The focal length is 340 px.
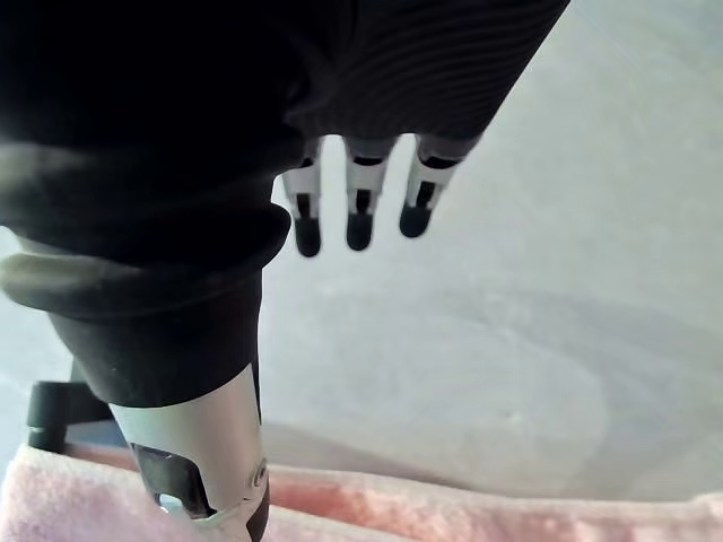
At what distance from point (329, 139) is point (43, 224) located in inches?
9.62

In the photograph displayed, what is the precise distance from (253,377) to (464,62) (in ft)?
0.273

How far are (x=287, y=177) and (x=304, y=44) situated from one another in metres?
0.082

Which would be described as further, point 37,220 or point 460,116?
point 460,116

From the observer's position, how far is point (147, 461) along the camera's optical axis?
0.077 metres

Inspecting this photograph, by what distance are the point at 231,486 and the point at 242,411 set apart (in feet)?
0.071

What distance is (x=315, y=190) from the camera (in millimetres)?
138

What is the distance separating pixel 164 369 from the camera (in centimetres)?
6.6

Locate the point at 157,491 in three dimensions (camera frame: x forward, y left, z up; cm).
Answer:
(8.0, 4.5, -5.0)

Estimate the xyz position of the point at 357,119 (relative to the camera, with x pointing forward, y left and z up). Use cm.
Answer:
(7.5, -0.2, 3.6)

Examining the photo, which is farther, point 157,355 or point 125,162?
point 157,355

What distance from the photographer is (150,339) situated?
6.2cm

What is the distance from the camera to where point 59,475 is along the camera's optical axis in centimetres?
19.0

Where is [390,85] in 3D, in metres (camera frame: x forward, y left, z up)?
(0.066, -0.008, 0.038)

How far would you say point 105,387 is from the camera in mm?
67

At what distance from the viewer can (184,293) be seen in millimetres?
56

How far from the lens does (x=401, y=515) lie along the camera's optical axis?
0.198 meters

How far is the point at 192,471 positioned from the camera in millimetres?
79

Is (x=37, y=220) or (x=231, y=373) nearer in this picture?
(x=37, y=220)

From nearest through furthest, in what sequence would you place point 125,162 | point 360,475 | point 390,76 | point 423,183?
point 125,162, point 390,76, point 423,183, point 360,475

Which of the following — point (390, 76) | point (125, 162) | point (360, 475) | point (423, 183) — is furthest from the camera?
point (360, 475)

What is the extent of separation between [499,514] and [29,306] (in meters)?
0.236
